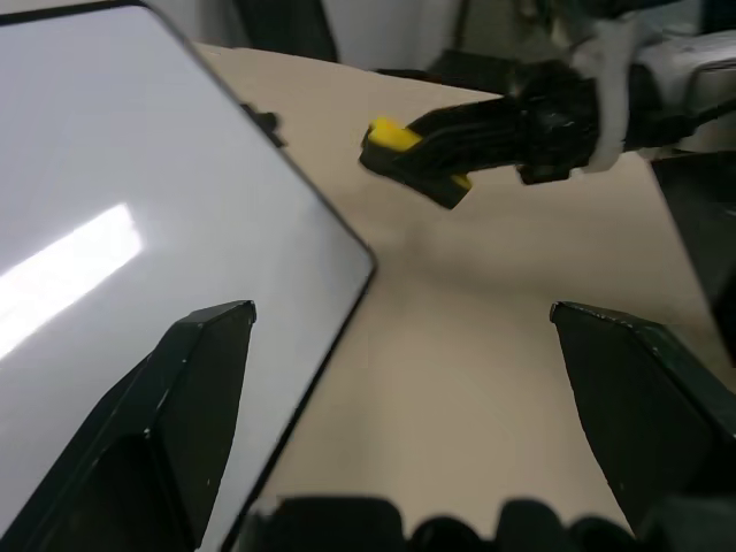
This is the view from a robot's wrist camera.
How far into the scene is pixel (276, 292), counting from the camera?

~22.1 centimeters.

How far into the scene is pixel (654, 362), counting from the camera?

~6.9 centimeters.

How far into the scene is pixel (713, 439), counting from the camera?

~6.0 centimeters.

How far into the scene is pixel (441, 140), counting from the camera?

~24.0 centimeters.

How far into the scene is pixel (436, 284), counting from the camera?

~29.0 centimeters.

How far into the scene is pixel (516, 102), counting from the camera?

~23.5 centimeters.

